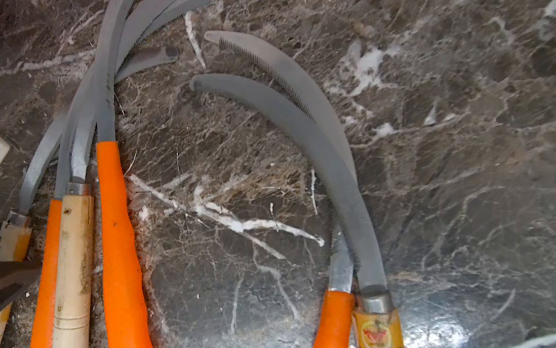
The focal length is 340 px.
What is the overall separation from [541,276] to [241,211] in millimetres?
154

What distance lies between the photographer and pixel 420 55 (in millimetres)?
212

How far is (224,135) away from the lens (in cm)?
21.8

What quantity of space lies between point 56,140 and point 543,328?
307 millimetres

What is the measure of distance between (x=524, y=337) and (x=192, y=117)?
21.1cm

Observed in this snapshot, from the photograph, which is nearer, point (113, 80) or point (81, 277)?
point (81, 277)

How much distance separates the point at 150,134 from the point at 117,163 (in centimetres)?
2.9

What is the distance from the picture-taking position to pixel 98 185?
223 mm

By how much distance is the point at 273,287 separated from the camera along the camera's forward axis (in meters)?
0.21

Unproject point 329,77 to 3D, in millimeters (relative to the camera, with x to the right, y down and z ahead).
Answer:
(27, -51, 215)

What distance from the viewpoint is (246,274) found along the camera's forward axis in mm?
213

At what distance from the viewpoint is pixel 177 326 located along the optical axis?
215mm

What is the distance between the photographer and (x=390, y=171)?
0.691 feet

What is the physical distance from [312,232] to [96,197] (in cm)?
15.0

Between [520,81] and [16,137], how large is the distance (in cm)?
32.2

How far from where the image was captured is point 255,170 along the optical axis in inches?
8.49

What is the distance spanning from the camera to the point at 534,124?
0.21m

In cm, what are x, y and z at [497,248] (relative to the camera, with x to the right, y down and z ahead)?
(10.8, 3.7, 20.6)

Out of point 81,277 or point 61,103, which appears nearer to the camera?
point 81,277

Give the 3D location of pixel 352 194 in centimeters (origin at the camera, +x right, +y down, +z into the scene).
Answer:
(3.7, 1.1, 20.1)
